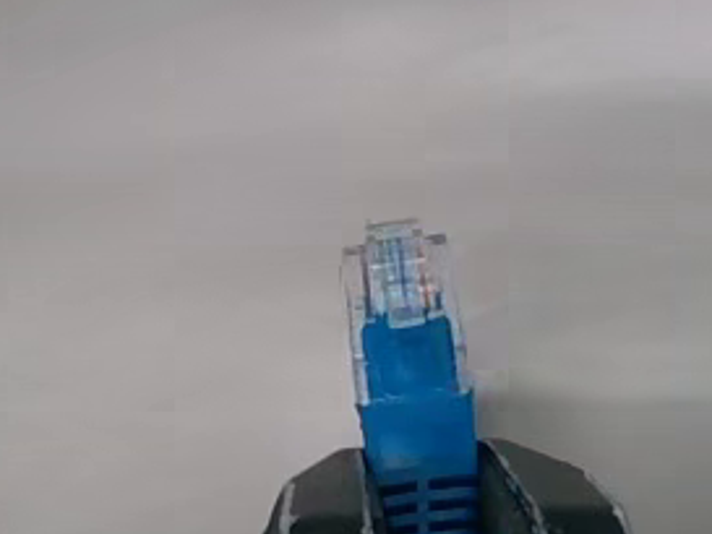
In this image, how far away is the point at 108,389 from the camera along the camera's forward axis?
0.400ft

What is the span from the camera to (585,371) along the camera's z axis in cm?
12.4

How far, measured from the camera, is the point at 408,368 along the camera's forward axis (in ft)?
0.303

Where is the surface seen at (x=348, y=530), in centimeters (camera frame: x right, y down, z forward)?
(-0.1, 2.0, 7.6)

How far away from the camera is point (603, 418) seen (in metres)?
0.120

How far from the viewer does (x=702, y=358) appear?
12.6 centimetres

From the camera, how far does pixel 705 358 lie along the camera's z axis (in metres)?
0.126

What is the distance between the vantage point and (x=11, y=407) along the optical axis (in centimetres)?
12.0

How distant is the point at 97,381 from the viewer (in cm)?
12.3

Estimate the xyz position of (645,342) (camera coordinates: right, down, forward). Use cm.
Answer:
(3.5, 0.9, 12.7)

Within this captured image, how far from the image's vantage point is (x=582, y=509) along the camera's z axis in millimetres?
76

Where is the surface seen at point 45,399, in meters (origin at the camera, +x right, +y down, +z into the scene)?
(-0.037, 0.016, 0.121)
